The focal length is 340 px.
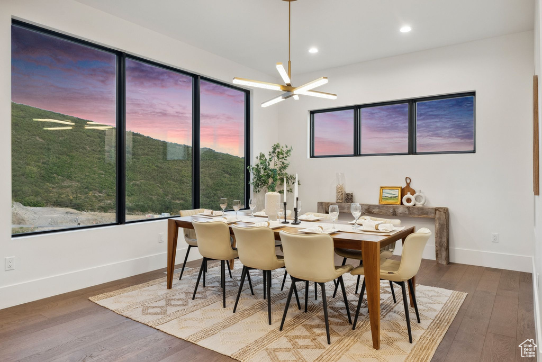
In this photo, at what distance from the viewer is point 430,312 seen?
2920 millimetres

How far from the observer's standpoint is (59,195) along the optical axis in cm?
354

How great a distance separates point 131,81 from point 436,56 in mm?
4179

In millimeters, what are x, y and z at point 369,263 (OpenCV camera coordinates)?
(677, 572, 2355)

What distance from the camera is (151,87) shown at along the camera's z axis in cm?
450

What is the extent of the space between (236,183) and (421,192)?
2891 mm

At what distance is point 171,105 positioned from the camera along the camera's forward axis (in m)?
4.75

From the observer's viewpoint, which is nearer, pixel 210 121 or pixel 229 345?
pixel 229 345

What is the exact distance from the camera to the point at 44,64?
11.3 ft

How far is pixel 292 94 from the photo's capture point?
11.3ft

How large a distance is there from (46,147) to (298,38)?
324cm

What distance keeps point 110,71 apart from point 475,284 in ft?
15.7

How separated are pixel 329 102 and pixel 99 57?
3.55 metres

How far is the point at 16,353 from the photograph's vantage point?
2.24 m

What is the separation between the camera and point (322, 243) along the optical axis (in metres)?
2.36

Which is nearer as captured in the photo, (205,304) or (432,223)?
(205,304)

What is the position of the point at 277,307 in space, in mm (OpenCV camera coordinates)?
(59, 1118, 3023)

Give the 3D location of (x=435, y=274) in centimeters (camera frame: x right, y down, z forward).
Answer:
(200, 113, 414)

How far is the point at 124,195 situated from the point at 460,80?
469 centimetres

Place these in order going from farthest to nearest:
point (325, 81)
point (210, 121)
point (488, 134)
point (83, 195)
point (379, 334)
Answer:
1. point (210, 121)
2. point (488, 134)
3. point (83, 195)
4. point (325, 81)
5. point (379, 334)

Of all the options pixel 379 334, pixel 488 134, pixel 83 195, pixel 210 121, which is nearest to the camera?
pixel 379 334

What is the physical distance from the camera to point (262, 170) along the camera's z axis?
19.3 feet

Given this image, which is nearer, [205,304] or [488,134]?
[205,304]
